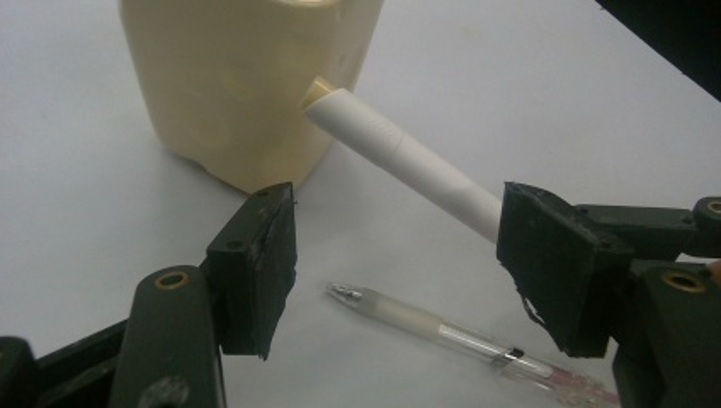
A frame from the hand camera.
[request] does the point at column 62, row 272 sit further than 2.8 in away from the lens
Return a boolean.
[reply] true
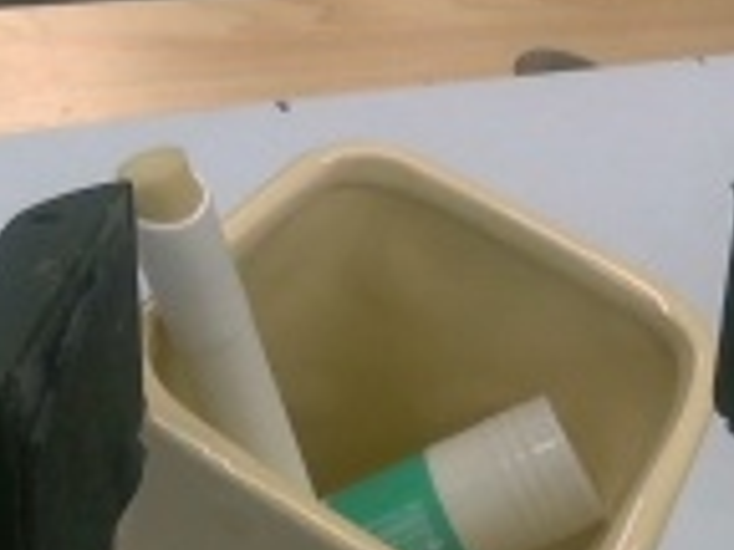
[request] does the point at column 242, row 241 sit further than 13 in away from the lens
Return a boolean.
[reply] false
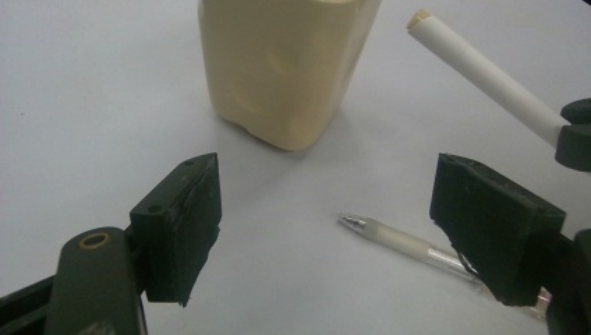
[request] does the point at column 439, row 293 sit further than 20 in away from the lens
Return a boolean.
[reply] false
